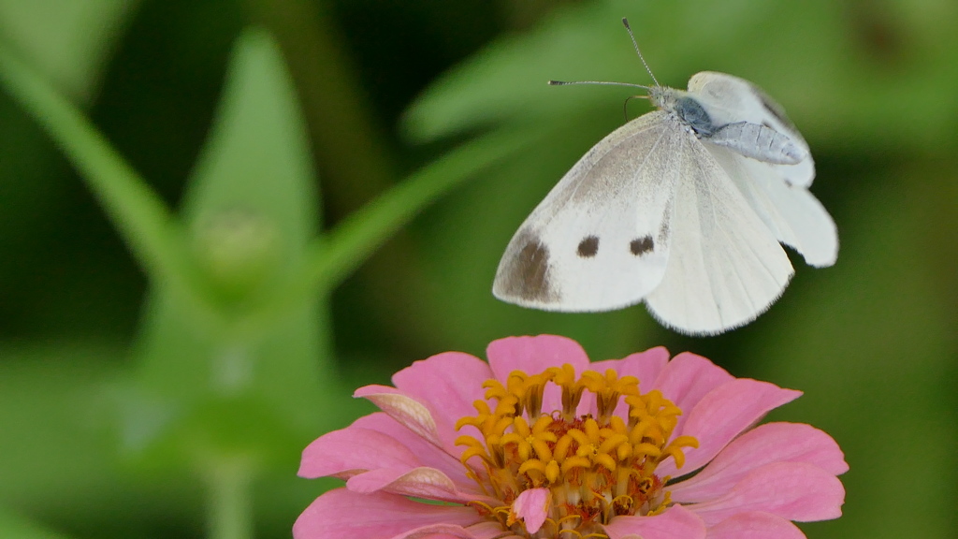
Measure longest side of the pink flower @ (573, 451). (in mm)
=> Probably 47 millimetres.
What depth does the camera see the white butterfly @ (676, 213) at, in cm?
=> The depth is 14.5 centimetres.
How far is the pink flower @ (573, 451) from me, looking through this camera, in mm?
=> Looks like 133 millimetres.
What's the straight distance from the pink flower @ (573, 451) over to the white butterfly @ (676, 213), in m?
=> Somewhere around 0.027 metres.
